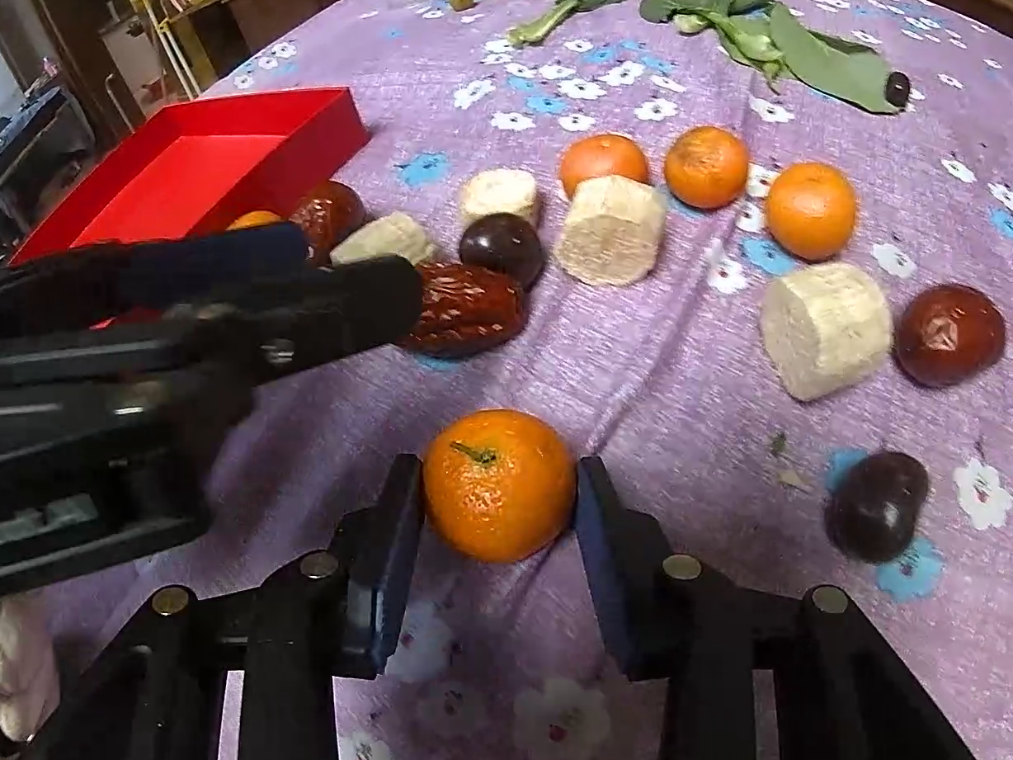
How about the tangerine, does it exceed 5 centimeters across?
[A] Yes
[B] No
B
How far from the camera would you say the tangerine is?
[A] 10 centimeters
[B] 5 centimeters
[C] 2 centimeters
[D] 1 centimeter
A
